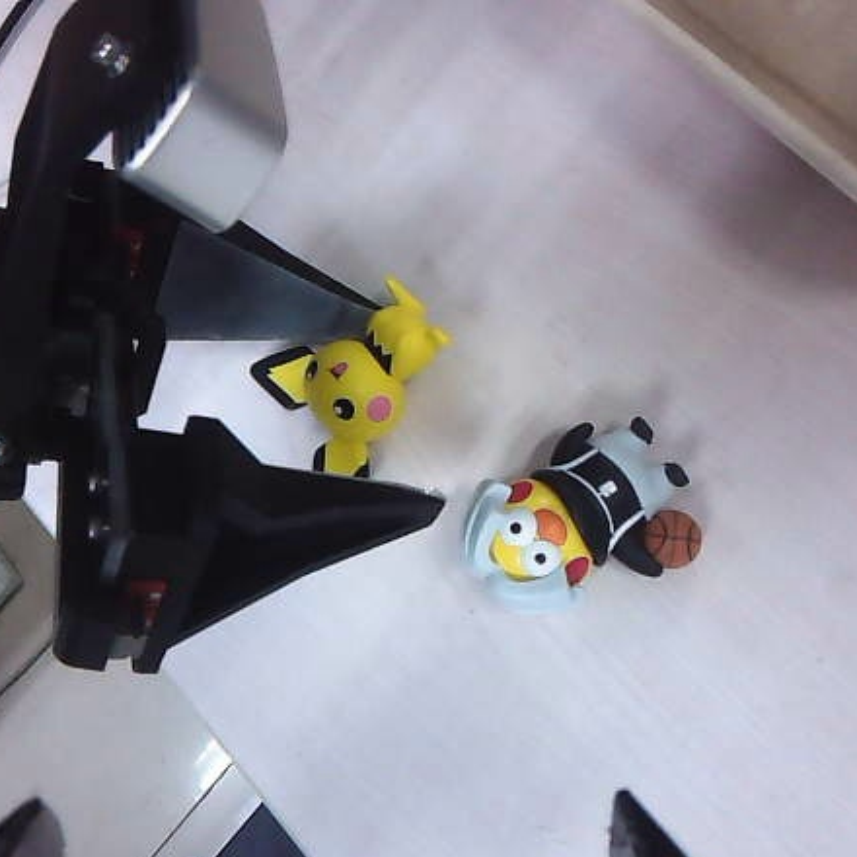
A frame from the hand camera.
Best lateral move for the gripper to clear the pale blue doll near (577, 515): left.
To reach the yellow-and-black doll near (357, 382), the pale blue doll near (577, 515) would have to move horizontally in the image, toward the left.
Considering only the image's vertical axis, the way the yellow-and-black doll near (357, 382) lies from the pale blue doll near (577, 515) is up.
